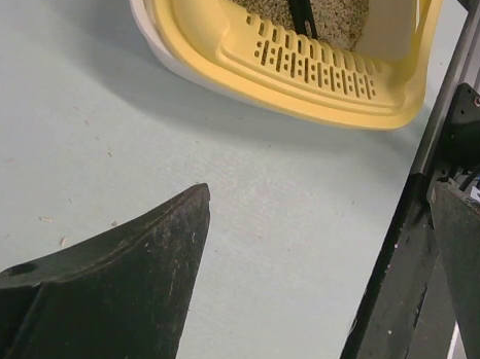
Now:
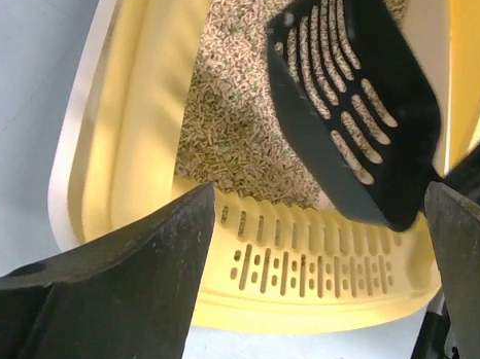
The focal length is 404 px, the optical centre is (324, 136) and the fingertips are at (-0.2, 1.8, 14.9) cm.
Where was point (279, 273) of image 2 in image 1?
[289, 63]
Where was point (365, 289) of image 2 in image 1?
[354, 92]
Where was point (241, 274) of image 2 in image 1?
[262, 55]
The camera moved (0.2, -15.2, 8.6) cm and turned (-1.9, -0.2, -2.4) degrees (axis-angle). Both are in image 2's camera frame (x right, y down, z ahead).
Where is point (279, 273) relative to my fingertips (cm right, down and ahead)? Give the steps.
Match in image 1: (289, 63)
Lens distortion: small
With the camera's turn undone = (289, 63) rotated by (1.9, 0.2, 2.4) degrees = (294, 48)
Shift in y = 48 - 273 = -225 px
Pixels from centre = 48 - 136 = -88 px
Depth = (focal length · move down - pixels from centre · move ahead) / shift = (404 · (-15.2) - (-88) · 8.6) / (-225) = (-6140.8 - (-756.8)) / (-225) = -5384 / (-225) = 23.9 cm
Right of the camera = (x - centre x) · depth / focal length = (279 - 324) · 23.9 / 404 = -2.7 cm
Down from the camera = (y - centre y) · depth / focal length = (273 - 136) · 23.9 / 404 = 8.1 cm
From the fingertips = (right, down, depth) - fingertips = (-2.7, 8.1, 23.9) - (-0.2, 1.8, 14.9) = (-2.5, 6.3, 9.0) cm
Between the fingers? no
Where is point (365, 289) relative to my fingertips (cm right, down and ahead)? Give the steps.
Match in image 1: (354, 92)
Lens distortion: small
With the camera's turn undone = (354, 92) rotated by (1.9, 0.2, 2.4) degrees = (358, 80)
Shift in y = 80 - 289 = -209 px
Pixels from centre = 80 - 136 = -56 px
Depth = (focal length · move down - pixels from centre · move ahead) / shift = (404 · (-15.2) - (-56) · 8.6) / (-209) = (-6140.8 - (-481.6)) / (-209) = -5659.2 / (-209) = 27.1 cm
Right of the camera = (x - centre x) · depth / focal length = (365 - 324) · 27.1 / 404 = 2.8 cm
Down from the camera = (y - centre y) · depth / focal length = (289 - 136) · 27.1 / 404 = 10.3 cm
From the fingertips = (right, down, depth) - fingertips = (2.8, 10.3, 27.1) - (-0.2, 1.8, 14.9) = (3.0, 8.5, 12.2) cm
Between the fingers? no
